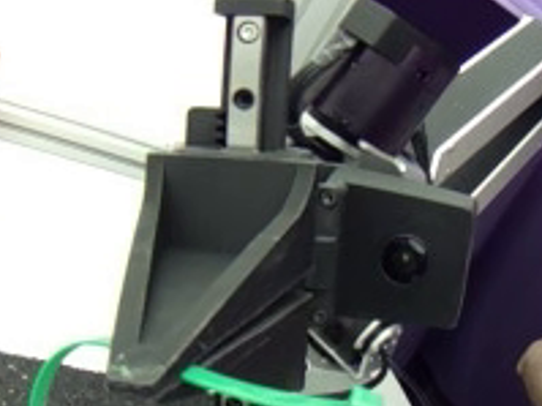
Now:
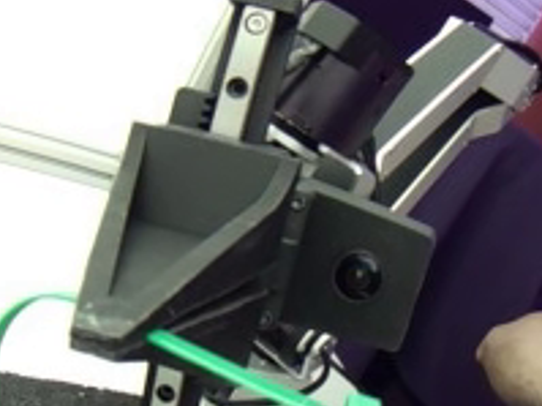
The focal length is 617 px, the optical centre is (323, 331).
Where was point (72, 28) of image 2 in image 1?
[122, 19]
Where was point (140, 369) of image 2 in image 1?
hidden
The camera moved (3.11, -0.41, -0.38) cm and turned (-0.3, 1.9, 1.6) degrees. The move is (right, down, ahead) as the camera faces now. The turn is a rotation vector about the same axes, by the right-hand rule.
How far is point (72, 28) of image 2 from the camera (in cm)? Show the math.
Match in image 1: (122, 19)
Lens distortion: too large to triangulate
Estimated depth ≈ 62.2 cm
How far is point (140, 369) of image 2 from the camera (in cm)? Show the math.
Match in image 1: hidden, so can't triangulate
Estimated depth ≈ 50.8 cm
